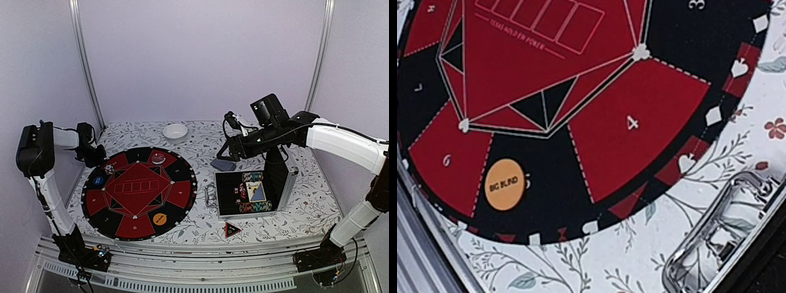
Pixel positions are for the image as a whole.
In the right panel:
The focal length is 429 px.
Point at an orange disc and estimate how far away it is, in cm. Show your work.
Location: (504, 183)
Edges: (505, 158), (505, 210)
Size in the image = 210 - 158 = 52 px
Real size ≈ 4.9 cm
Depth = focal length · real size / size in the image = 429 · 4.9 / 52 = 40.4 cm
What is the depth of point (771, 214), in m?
0.252
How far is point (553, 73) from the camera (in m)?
0.400
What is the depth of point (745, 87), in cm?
31.6
